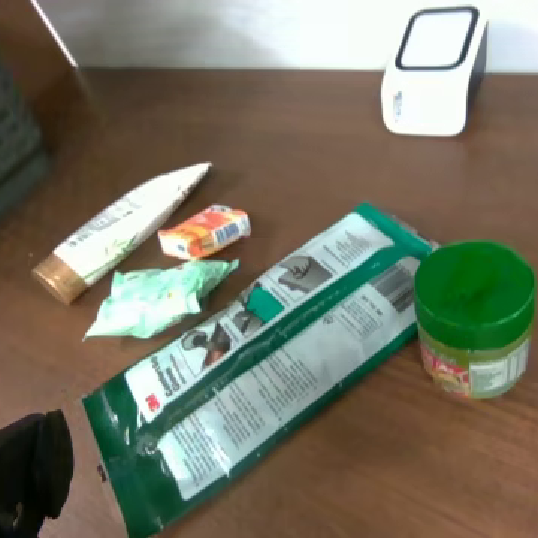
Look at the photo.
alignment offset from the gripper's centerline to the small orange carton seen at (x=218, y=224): 8 centimetres left and 8 centimetres down
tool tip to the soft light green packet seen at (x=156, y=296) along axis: 29 centimetres
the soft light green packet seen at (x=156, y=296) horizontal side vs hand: left
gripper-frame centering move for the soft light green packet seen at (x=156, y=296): 12 centimetres left and 12 centimetres down
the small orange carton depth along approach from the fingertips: 36 centimetres
